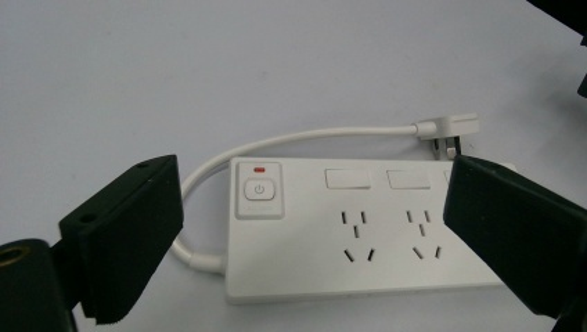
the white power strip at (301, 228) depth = 0.178 metres
